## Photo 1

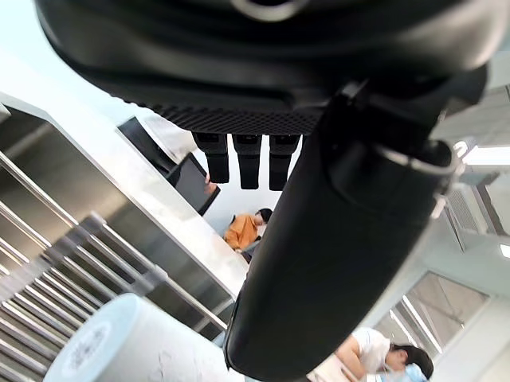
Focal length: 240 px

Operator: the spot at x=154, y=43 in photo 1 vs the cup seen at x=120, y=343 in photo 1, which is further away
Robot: cup seen at x=120, y=343 in photo 1
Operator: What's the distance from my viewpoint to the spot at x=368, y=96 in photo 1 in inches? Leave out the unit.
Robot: 1.8
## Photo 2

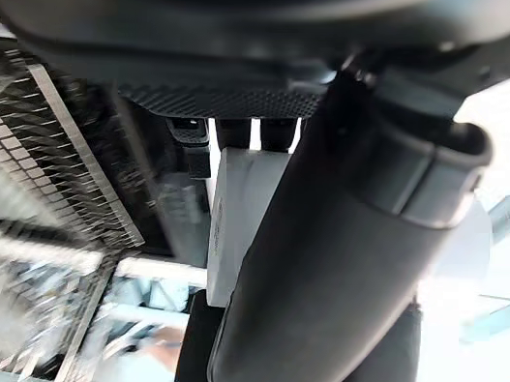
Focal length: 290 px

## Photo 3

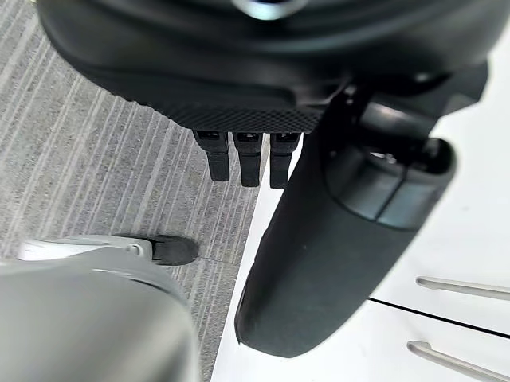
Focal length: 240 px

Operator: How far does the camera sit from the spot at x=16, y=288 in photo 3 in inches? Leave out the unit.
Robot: 3.4
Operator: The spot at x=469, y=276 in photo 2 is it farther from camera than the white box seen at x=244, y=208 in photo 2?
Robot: Yes.
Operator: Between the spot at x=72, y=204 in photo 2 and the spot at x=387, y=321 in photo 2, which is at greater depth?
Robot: spot at x=72, y=204 in photo 2
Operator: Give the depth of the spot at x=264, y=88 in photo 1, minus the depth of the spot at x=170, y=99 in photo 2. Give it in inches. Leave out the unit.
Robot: -1.3
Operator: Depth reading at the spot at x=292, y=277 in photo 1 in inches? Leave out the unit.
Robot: 2.4
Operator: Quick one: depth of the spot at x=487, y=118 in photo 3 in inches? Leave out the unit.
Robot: 9.5
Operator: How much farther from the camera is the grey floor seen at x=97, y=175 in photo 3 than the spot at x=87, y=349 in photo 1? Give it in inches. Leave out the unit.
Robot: 13.9
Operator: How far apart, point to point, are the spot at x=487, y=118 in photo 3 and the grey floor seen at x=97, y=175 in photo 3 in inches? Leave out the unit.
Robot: 25.7
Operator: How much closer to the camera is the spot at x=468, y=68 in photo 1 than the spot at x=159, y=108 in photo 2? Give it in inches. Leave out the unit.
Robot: 1.8
